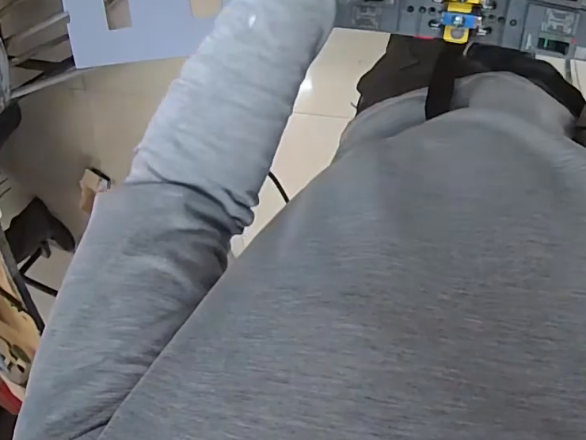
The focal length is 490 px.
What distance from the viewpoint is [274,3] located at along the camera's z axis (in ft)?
0.84

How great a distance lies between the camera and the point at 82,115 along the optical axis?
1.47 m

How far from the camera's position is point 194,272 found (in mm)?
264

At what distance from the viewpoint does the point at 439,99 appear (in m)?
0.41

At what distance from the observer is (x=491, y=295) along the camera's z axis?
0.21 metres

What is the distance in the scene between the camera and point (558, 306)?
7.74 inches

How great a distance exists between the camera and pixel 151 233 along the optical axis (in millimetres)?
262

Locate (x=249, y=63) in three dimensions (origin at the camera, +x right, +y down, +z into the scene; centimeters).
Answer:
(-2.8, -8.7, 27.4)

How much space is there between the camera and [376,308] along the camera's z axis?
0.652 feet

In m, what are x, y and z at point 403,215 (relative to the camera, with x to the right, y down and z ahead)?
(0.058, -0.002, 0.253)

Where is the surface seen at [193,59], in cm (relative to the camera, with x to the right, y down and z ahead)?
(-6.6, -9.4, 29.0)

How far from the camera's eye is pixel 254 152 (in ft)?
1.01
